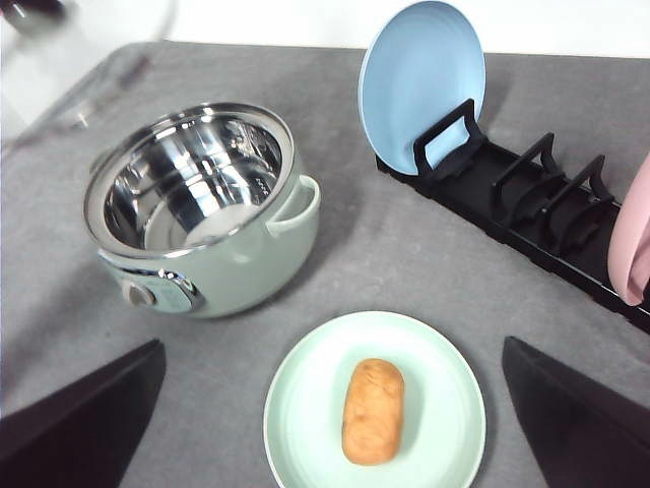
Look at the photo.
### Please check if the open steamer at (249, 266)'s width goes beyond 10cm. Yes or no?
yes

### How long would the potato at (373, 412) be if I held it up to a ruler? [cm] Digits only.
8.8

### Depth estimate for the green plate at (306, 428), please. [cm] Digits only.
43.8

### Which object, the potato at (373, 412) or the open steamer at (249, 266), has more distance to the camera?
open steamer

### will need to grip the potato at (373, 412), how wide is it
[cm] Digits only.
5.0

